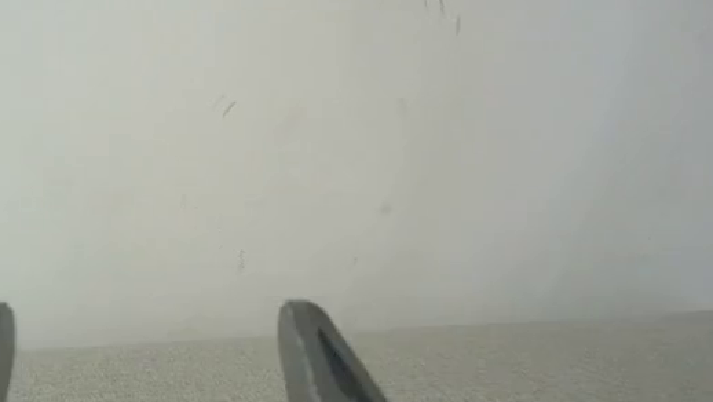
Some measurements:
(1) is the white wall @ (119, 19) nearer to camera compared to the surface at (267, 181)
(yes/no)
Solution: yes
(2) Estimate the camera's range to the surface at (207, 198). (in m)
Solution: 0.531 m
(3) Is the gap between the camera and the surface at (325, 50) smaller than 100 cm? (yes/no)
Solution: yes
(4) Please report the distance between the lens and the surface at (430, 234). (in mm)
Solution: 643 mm
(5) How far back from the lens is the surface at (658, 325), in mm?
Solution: 566 mm
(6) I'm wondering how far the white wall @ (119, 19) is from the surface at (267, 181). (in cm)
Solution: 17.4 cm
